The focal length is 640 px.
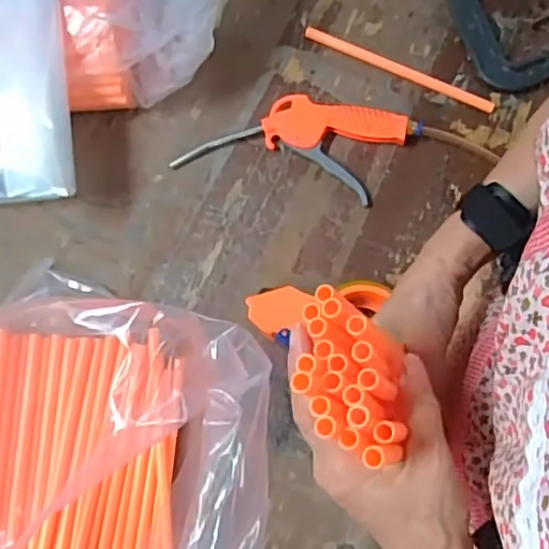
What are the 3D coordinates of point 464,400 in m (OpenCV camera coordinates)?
(0.133, 0.087, 0.429)

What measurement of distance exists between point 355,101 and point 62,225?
1.033 feet

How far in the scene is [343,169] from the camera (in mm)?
621

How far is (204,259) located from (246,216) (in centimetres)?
5.9

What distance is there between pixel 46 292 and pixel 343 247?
28.5 cm

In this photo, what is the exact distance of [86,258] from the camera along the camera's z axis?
639 mm

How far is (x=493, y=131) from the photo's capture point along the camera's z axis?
0.615 metres

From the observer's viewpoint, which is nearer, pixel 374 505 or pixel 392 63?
pixel 374 505

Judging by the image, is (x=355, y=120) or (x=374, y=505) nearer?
(x=374, y=505)

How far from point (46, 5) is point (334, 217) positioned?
12.41 inches

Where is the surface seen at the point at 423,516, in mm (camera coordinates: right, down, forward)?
(75, 120, 308)

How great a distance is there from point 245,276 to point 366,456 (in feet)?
1.152

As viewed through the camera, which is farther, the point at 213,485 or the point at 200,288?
the point at 200,288

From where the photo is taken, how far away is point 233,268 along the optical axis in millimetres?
616

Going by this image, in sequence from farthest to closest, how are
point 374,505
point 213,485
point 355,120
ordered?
point 355,120 → point 213,485 → point 374,505

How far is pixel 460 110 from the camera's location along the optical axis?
622mm

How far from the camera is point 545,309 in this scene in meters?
0.282

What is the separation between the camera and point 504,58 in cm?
62.6

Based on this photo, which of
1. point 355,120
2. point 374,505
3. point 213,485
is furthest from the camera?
point 355,120

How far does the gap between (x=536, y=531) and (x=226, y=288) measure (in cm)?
40.9

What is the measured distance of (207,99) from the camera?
658 millimetres

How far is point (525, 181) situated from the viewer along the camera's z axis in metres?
0.407

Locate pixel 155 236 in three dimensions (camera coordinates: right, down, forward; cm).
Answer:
(-11.3, -3.6, 63.7)
